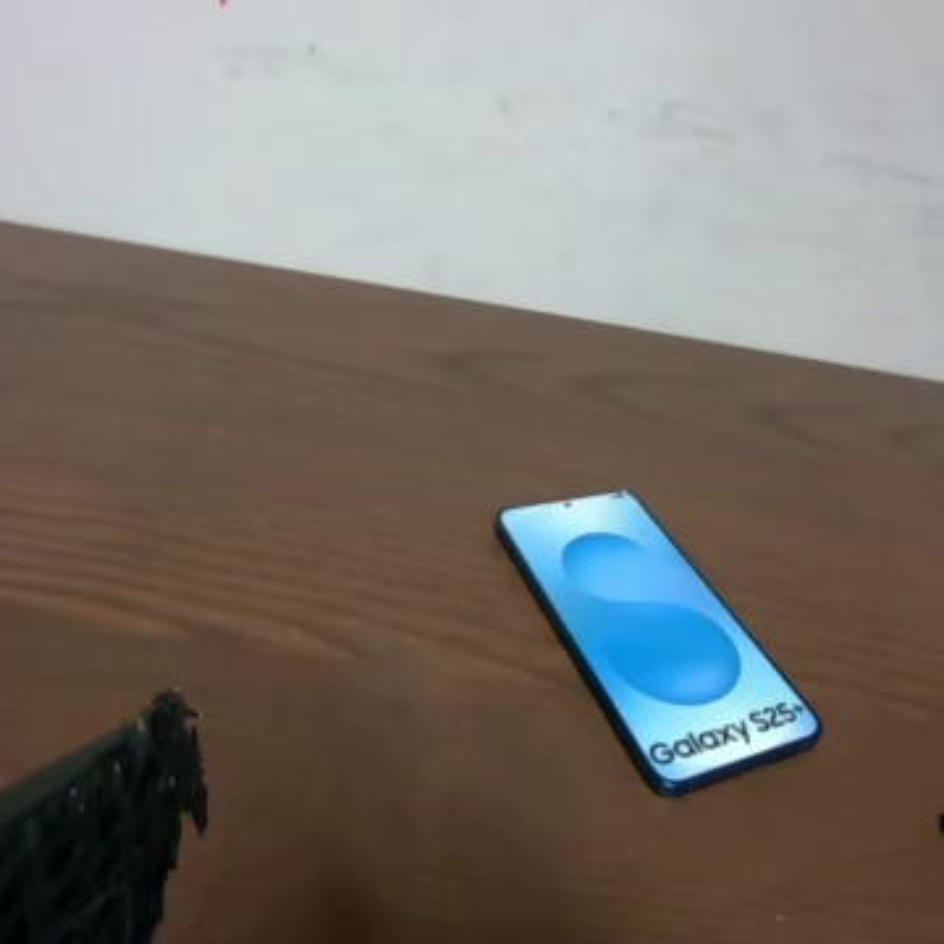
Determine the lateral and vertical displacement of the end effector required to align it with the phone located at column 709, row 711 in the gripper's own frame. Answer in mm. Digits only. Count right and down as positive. (51, 145)
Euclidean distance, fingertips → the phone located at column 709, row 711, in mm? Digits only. 232
